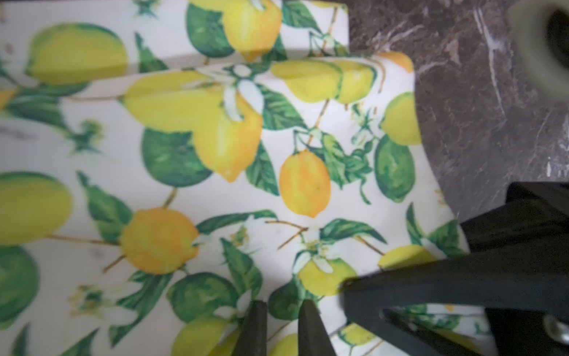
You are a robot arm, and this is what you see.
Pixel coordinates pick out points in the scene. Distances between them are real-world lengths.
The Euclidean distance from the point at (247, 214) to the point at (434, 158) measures 119 mm.
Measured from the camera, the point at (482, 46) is 164 mm away.
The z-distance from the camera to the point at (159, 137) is 73 mm.
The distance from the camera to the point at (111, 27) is 77 mm.
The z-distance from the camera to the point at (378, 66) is 93 mm.
